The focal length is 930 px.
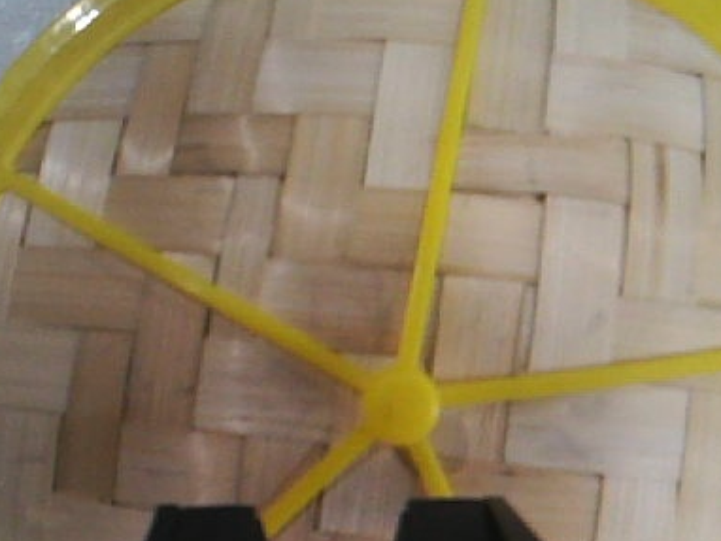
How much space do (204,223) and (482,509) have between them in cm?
9.7

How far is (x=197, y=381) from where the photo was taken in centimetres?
17.9

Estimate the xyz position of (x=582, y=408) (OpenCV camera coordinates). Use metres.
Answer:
(0.042, 0.026, 0.177)

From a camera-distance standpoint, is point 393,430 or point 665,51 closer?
point 393,430

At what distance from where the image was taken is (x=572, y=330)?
17.9 cm

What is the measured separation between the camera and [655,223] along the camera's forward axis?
187 millimetres

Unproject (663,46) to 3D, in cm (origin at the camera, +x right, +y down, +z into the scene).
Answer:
(6.2, -4.6, 19.9)

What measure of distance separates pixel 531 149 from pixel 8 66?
11.3 centimetres

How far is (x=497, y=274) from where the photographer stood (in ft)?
0.590

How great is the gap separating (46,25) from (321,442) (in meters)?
0.124

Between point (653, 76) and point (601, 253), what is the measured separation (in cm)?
4.0

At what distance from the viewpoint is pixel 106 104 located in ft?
0.644

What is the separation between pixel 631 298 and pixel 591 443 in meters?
0.029

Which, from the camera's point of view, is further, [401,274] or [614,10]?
[614,10]

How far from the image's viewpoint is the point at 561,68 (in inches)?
7.61

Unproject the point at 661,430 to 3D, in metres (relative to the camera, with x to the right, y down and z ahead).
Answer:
(0.057, 0.031, 0.180)

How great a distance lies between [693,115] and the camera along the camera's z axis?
0.195 meters

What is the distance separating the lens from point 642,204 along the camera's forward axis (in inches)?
7.39

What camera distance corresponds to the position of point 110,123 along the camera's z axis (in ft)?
0.640

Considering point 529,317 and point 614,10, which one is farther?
point 614,10
